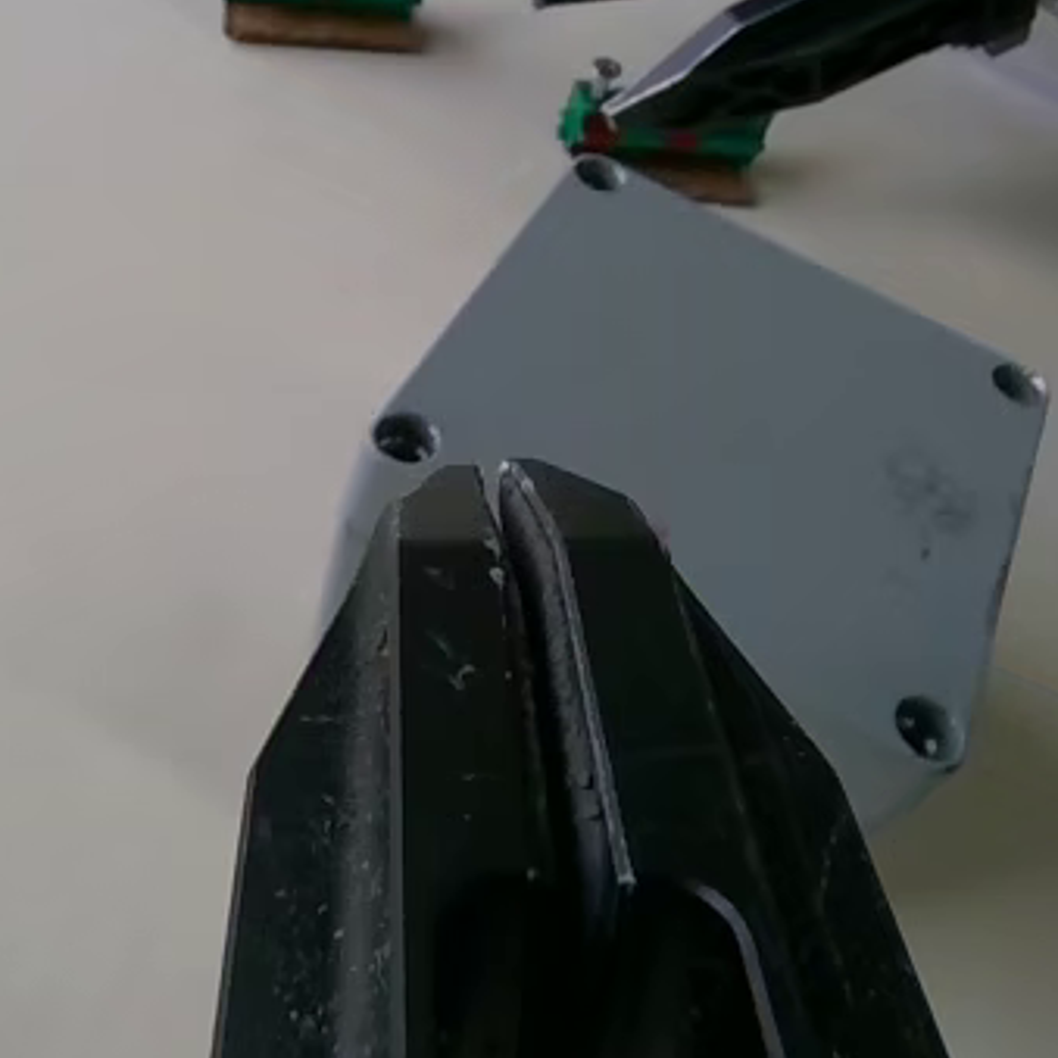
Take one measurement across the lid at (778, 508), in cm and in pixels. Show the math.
Physical size ≈ 7.9 cm
Opposite edges: (412, 372), (1002, 592)
Size in the image = √((1002 − 412)² + (592 − 372)²) = 630 px
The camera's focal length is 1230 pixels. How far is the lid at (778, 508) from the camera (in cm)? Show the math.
Distance = focal length × physical size / size in the image = 1230 × 7.9 / 630 = 15.4 cm
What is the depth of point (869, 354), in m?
0.17
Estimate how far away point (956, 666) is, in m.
0.14
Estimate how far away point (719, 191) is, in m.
0.27
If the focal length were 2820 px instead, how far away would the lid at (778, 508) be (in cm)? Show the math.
Distance = focal length × physical size / size in the image = 2820 × 7.9 / 630 = 35.4 cm
